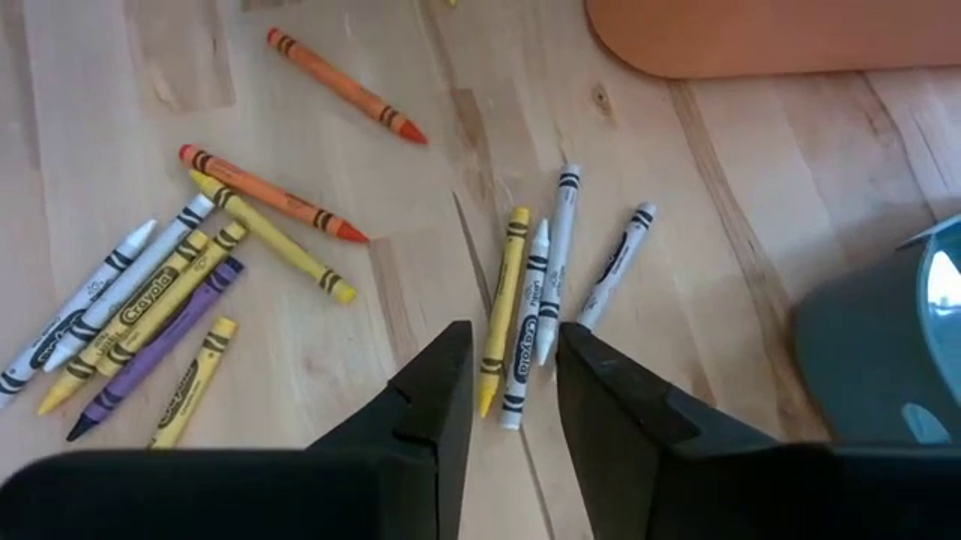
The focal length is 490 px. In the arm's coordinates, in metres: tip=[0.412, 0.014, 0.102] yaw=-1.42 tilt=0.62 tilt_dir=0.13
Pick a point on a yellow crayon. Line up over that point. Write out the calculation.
Yellow crayon: pixel (491, 362)
Spot straight below the gripper: (500, 371)
Offset right in the picture: about -0.004 m
Offset up in the picture: about 0.004 m
Picture right, in the arm's axes = (cos(yaw), sin(yaw)) = (cos(-1.42), sin(-1.42)) = (0.150, -0.989)
Picture up, in the arm's axes = (-sin(yaw), cos(yaw)) = (0.989, 0.150)
Move = offset right * picture right + offset up * picture up = -0.004 * (0.150, -0.989) + 0.004 * (0.989, 0.150) = (0.003, 0.005) m
Target = tip + move = (0.412, 0.014) + (0.003, 0.005) = (0.415, 0.019) m
Distance to move = sqrt(0.003^2 + 0.005^2) = 0.006 m
Lined up before moving (within 0.02 m)? 0.006 < 0.02, so yes
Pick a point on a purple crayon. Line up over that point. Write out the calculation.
Purple crayon: pixel (204, 294)
Spot straight below the gripper: (500, 371)
Offset right in the picture: about -0.124 m
Offset up in the picture: about 0.031 m
Picture right, in the arm's axes = (cos(yaw), sin(yaw)) = (cos(-1.42), sin(-1.42)) = (0.150, -0.989)
Picture up, in the arm's axes = (-sin(yaw), cos(yaw)) = (0.989, 0.150)
Move = offset right * picture right + offset up * picture up = -0.124 * (0.150, -0.989) + 0.031 * (0.989, 0.150) = (0.012, 0.127) m
Target = tip + move = (0.412, 0.014) + (0.012, 0.127) = (0.424, 0.141) m
Distance to move = sqrt(0.012^2 + 0.127^2) = 0.128 m
Lined up before moving (within 0.02 m)? 0.128 >= 0.02, so no
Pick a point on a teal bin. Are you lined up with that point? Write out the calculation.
Teal bin: pixel (879, 317)
Spot straight below the gripper: (500, 371)
Offset right in the picture: about 0.126 m
Offset up in the picture: about 0.015 m
Picture right, in the arm's axes = (cos(yaw), sin(yaw)) = (cos(-1.42), sin(-1.42)) = (0.150, -0.989)
Picture up, in the arm's axes = (-sin(yaw), cos(yaw)) = (0.989, 0.150)
Move = offset right * picture right + offset up * picture up = 0.126 * (0.150, -0.989) + 0.015 * (0.989, 0.150) = (0.034, -0.122) m
Target = tip + move = (0.412, 0.014) + (0.034, -0.122) = (0.446, -0.108) m
Distance to move = sqrt(0.034^2 + (-0.122)^2) = 0.127 m
Lined up (within 0.02 m)? 0.127 >= 0.02, so no
